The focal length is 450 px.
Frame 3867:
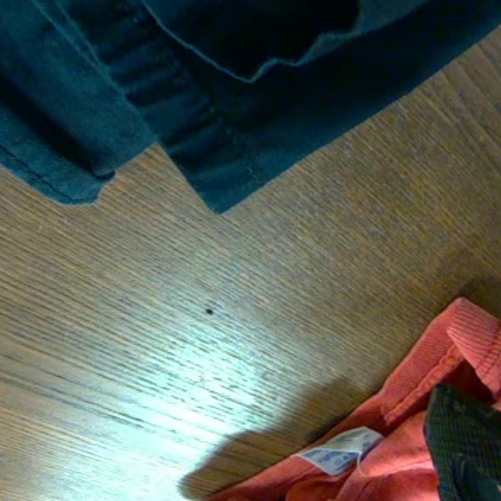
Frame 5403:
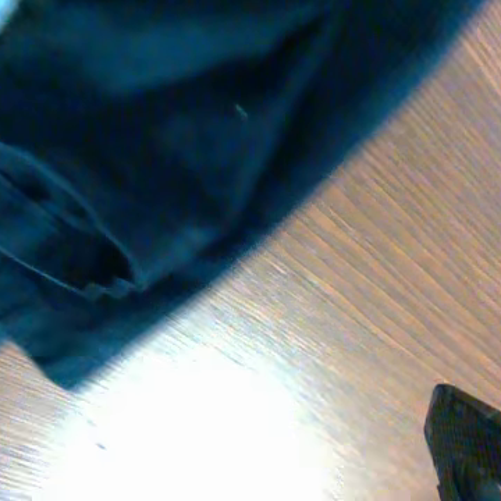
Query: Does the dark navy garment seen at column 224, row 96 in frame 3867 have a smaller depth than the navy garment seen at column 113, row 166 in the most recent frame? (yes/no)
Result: Yes
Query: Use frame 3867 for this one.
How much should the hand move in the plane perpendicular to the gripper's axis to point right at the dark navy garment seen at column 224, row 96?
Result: Right: 0.3 centimeters and up: 6.1 centimeters
